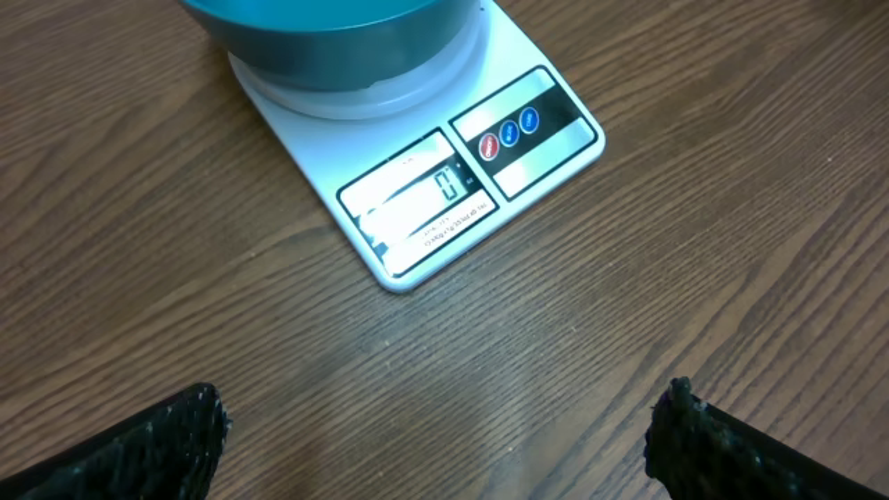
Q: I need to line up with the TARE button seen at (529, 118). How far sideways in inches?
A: Right: 1.9 inches
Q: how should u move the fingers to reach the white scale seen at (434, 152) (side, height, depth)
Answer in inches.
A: Left: 0.2 inches / up: 0.5 inches / forward: 6.7 inches
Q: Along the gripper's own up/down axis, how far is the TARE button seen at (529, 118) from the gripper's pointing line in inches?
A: Up: 1.1 inches
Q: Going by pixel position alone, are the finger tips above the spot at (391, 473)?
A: Yes
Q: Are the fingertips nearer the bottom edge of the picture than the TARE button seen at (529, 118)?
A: Yes
